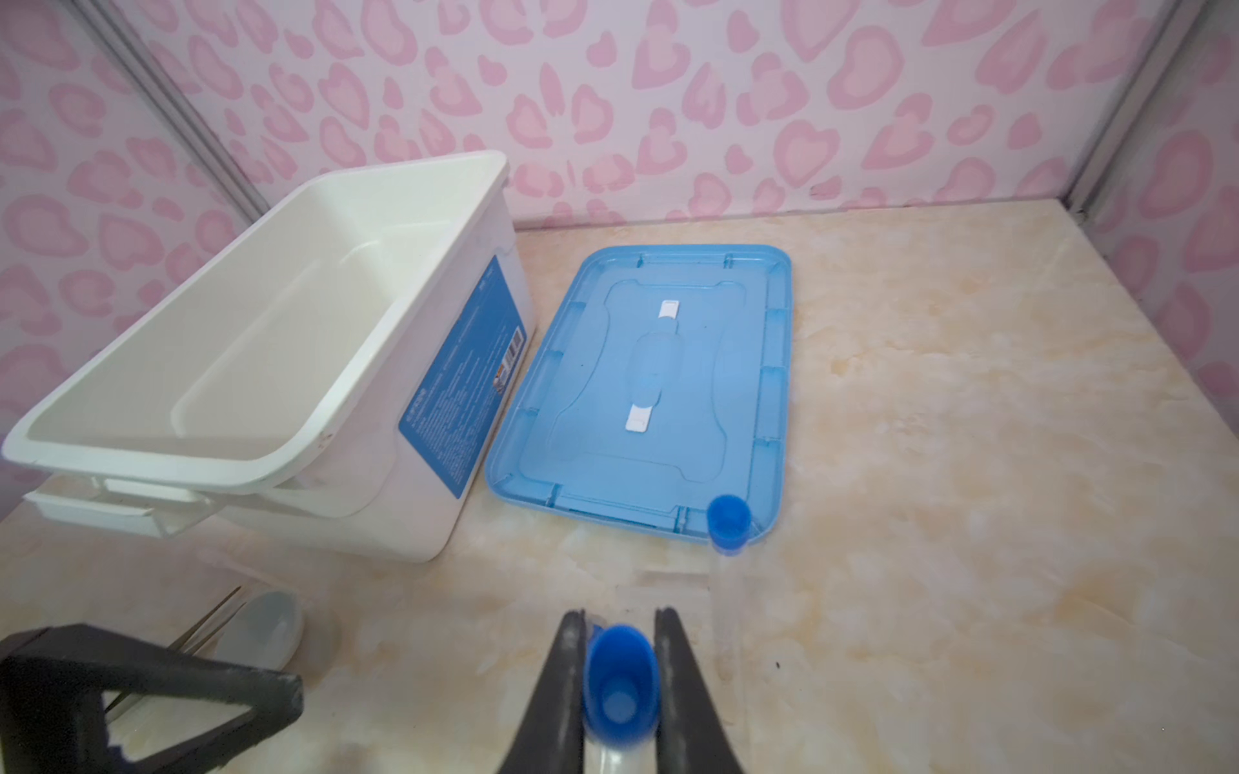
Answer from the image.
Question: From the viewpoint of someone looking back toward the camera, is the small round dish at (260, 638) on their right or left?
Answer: Right.

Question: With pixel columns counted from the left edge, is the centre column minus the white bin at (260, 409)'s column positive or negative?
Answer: Positive.

